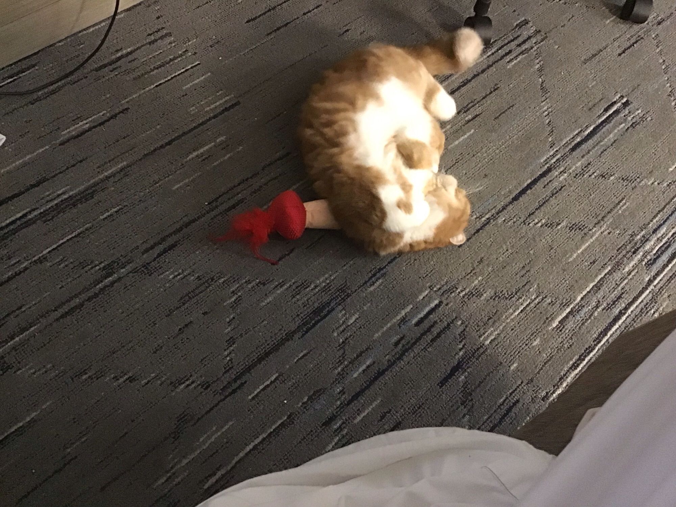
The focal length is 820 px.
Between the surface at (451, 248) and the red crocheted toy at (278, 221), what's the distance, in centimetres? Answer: approx. 30.7 centimetres
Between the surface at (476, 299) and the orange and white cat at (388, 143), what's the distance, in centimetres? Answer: approx. 30.1 centimetres
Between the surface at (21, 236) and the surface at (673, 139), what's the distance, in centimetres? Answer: approx. 119.7 centimetres
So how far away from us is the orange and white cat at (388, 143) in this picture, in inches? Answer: approx. 53.8 inches
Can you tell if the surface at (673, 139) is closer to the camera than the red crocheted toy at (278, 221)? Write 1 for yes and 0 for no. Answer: 0
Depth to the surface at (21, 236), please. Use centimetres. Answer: approx. 136.1 centimetres
